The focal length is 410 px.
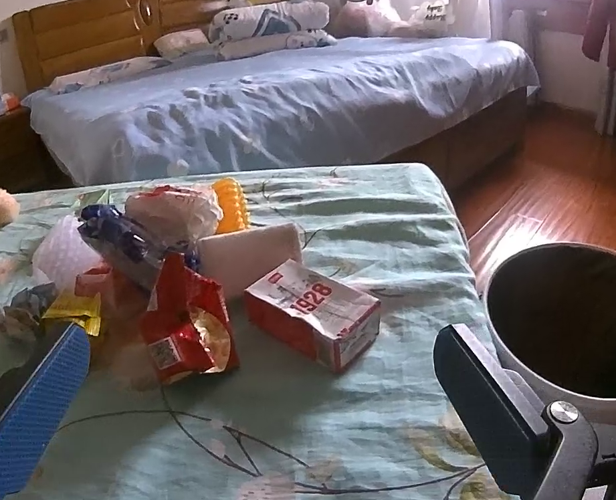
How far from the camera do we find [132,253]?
28.6 centimetres

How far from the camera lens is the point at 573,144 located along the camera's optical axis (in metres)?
1.78

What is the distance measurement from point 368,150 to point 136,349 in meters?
0.76

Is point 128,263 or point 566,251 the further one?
point 566,251

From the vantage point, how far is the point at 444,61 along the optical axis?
1151mm

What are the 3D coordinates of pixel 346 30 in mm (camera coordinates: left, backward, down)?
(-254, -2185, -1280)

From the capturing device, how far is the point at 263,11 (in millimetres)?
1710

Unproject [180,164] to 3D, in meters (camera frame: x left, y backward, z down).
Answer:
(0.209, -0.647, -0.139)

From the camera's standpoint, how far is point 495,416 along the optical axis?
0.08 meters

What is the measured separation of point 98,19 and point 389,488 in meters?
2.73

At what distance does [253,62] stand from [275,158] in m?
0.92

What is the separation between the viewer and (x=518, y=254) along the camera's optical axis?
357mm

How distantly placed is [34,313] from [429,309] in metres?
0.31

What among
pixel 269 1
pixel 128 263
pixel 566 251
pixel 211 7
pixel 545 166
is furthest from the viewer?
pixel 211 7

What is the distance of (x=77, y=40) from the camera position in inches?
77.47

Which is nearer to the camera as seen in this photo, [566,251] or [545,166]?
[566,251]

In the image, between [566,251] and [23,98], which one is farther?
[23,98]

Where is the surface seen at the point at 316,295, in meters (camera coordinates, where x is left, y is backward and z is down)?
(-0.006, -0.278, 0.030)

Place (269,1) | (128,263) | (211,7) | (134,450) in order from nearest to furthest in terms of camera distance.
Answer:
(134,450) → (128,263) → (269,1) → (211,7)

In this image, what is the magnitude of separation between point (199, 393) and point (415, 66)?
3.528 feet

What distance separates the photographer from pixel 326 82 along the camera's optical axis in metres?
0.86

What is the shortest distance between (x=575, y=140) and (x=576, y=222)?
3.069 feet

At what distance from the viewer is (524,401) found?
0.252 feet
